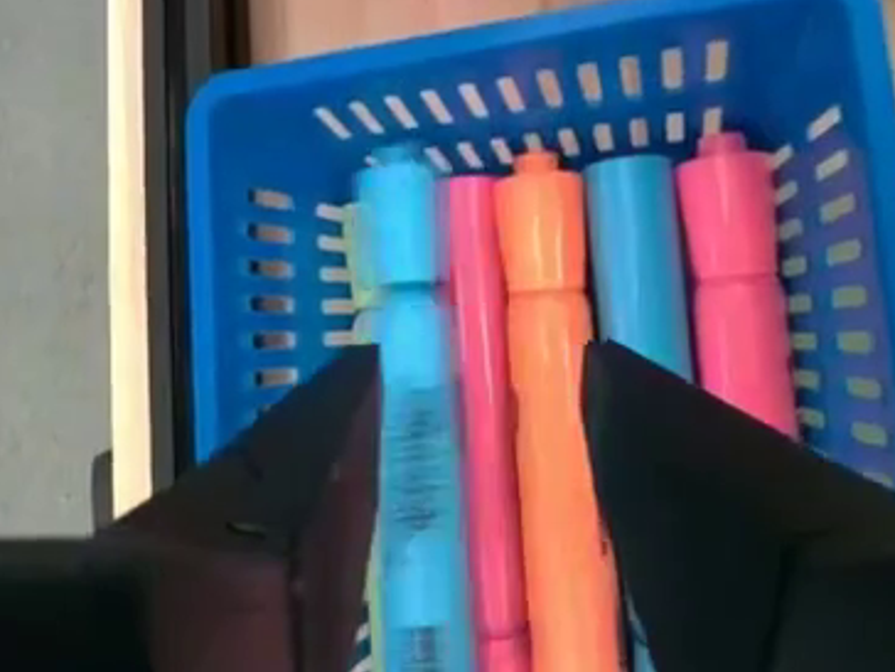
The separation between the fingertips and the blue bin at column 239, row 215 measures 2.5 inches.
